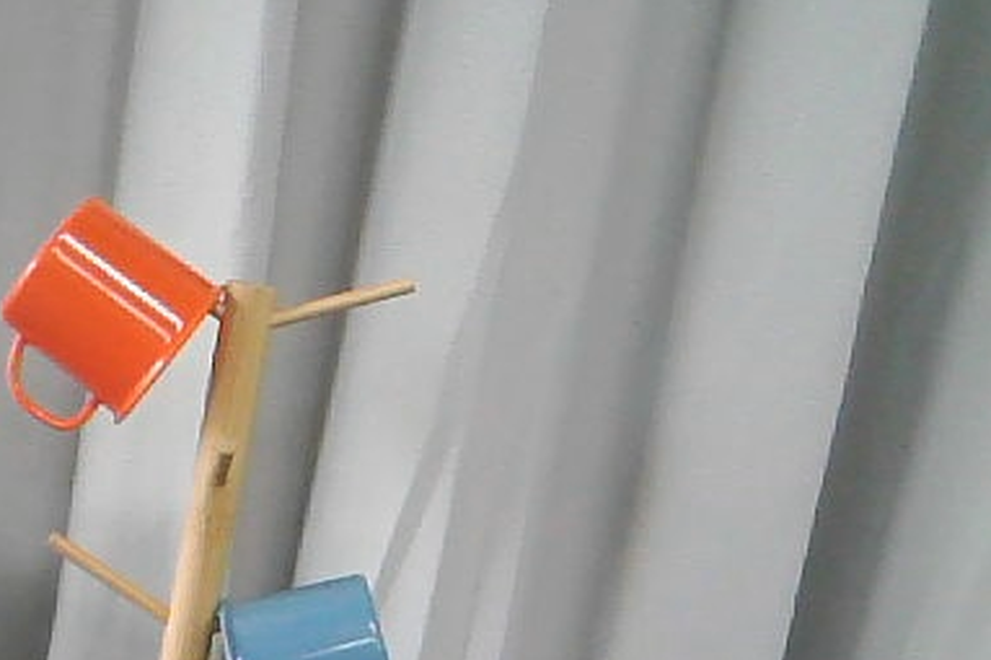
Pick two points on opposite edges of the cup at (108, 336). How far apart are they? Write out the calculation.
Physical size ≈ 6.7 cm
Opposite edges: (26, 271), (157, 376)
Size in the image = √((157 - 26)² + (376 - 271)²) = 168 px
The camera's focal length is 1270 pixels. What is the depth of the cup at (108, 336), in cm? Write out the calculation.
Depth = focal length × physical size / size in the image = 1270 × 6.7 / 168 = 50.6 cm
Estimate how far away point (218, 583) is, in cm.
56.9
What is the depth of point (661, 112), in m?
0.662
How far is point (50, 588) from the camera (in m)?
0.759
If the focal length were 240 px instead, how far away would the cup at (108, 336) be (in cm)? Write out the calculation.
Depth = focal length × physical size / size in the image = 240 × 6.7 / 168 = 9.6 cm
